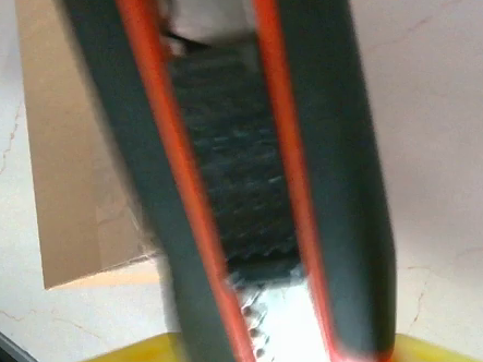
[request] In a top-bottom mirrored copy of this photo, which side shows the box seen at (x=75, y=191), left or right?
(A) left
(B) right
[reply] A
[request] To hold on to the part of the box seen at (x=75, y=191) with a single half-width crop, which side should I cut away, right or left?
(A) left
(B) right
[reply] B
